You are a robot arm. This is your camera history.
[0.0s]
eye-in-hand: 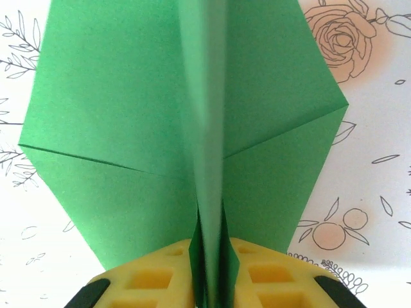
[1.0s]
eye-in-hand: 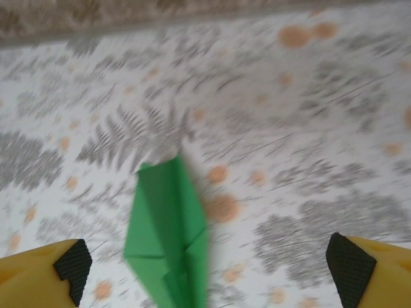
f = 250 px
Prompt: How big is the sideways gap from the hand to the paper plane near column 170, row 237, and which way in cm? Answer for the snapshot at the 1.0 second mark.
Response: About 3.8 cm to the left, I think.

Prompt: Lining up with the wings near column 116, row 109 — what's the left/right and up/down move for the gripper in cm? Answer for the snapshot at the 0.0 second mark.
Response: 3.3 cm to the left and 4.9 cm up, roughly.

